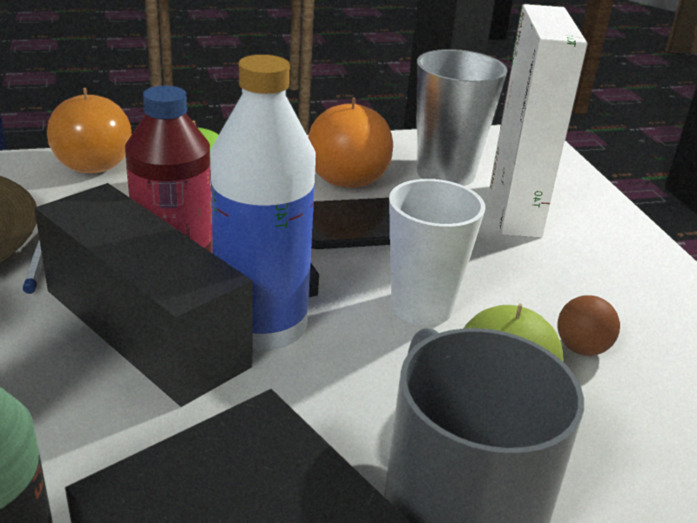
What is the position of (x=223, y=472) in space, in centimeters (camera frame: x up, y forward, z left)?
(-9.9, 39.0, 5.9)

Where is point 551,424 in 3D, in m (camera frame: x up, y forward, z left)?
(-0.086, 0.437, -0.107)

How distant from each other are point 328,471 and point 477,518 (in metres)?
0.074

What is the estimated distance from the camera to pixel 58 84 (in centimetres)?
246.3

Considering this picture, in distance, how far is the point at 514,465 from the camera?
14.65 inches

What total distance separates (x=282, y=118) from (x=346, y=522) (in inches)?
9.56

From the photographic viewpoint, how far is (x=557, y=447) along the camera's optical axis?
376mm

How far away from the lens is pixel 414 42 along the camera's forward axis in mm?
2078

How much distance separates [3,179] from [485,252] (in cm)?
41.8

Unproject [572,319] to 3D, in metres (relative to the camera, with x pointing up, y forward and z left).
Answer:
(-0.040, 0.570, -0.154)

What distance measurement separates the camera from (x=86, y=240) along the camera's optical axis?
1.779ft

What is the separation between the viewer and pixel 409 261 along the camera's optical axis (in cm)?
57.5

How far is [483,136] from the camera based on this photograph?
0.769 metres

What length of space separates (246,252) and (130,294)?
3.01 inches

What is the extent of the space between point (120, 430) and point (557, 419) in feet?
0.841

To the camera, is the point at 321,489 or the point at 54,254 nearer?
the point at 321,489

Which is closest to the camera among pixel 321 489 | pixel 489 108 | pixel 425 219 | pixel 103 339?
pixel 321 489

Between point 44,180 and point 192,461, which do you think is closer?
point 192,461

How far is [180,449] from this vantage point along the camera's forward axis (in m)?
0.400

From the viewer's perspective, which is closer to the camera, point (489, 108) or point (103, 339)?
point (103, 339)

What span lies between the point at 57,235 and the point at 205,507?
10.37 inches

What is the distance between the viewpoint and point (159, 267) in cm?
52.2

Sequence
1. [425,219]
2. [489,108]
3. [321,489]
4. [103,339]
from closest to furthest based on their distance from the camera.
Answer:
1. [321,489]
2. [103,339]
3. [425,219]
4. [489,108]
